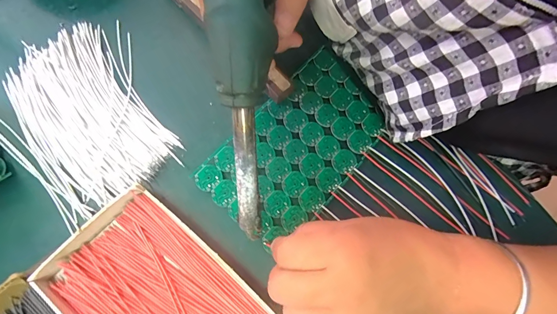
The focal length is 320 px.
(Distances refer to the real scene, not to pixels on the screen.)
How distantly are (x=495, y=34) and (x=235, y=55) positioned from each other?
14.0 cm

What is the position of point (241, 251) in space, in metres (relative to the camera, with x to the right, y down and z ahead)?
(-0.030, 0.075, 0.252)

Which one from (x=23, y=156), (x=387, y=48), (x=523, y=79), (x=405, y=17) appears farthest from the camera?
(x=23, y=156)

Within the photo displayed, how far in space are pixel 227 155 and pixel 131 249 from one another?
100 mm

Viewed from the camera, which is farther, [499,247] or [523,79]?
[499,247]

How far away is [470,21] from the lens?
168 millimetres

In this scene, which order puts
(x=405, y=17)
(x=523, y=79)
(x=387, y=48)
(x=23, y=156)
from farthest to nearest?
1. (x=23, y=156)
2. (x=387, y=48)
3. (x=405, y=17)
4. (x=523, y=79)

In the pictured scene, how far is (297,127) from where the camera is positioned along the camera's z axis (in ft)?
0.917

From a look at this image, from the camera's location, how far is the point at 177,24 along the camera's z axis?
1.011ft

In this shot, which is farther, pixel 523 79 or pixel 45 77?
pixel 45 77

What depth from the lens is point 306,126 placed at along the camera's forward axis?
0.280 metres

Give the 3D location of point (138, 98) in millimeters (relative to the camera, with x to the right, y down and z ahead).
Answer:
(-123, -52, 281)

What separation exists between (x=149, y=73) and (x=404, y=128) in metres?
0.225

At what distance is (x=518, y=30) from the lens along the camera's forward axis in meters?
0.162

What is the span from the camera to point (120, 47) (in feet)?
0.966

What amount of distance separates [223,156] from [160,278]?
0.103 m

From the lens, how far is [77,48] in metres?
0.280

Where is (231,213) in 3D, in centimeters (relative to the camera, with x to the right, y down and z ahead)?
(-3.7, 4.5, 25.1)

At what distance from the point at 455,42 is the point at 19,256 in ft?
1.095

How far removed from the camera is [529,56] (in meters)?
0.163

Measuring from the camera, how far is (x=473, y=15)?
0.166 m

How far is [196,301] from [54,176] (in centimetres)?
14.8

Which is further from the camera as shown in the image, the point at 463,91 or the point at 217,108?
the point at 217,108
